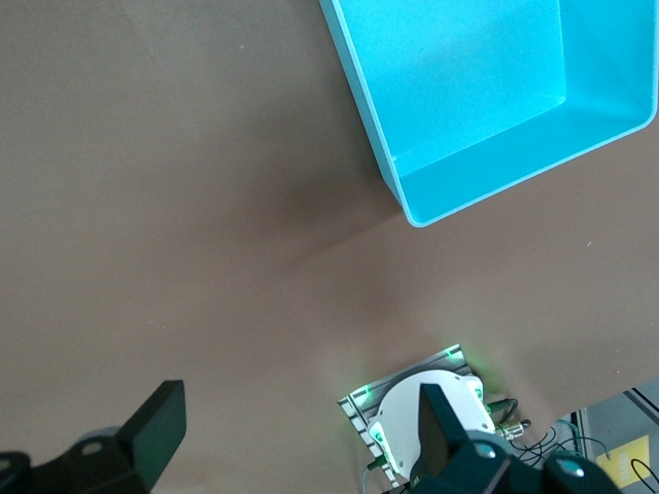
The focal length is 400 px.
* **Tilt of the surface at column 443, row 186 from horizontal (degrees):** 88
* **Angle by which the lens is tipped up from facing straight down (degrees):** 29
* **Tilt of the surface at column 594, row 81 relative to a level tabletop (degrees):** 86
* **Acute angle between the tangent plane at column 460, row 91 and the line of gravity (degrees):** 89
